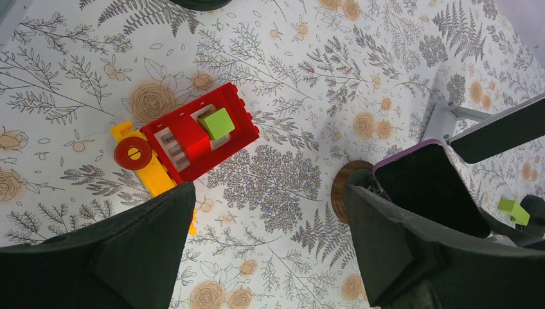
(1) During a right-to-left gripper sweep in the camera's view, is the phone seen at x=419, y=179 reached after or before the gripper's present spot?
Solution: Before.
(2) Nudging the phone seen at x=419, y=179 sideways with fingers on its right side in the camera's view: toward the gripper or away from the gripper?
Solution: Toward the gripper.
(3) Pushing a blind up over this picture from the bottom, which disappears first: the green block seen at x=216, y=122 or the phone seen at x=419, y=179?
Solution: The phone.
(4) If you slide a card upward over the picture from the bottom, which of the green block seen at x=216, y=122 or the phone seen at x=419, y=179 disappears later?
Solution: The green block.
